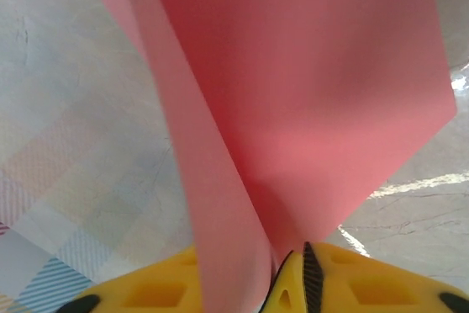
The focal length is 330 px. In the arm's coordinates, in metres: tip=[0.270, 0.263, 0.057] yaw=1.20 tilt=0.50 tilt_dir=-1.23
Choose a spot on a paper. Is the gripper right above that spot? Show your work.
Paper: at (316, 99)
Where the gripper would land: (305, 166)
Gap right in the picture ≈ 0.000 m
Gap up in the picture ≈ 0.027 m
Picture right, in the arm's axes = (cos(yaw), sin(yaw)) = (cos(1.20), sin(1.20)) = (0.362, 0.932)
Picture up, in the arm's axes = (-sin(yaw), cos(yaw)) = (-0.932, 0.362)
Move = gap right × picture right + gap up × picture up = 0.000 × (0.362, 0.932) + 0.027 × (-0.932, 0.362) = (-0.025, 0.010) m
Goal = tip + move = (0.270, 0.263) + (-0.025, 0.010) = (0.245, 0.273) m
Length of the move = √((-0.025)² + 0.010²) = 0.027 m
Lined up (within 0.02 m)? 0.027 ≥ 0.02, so no
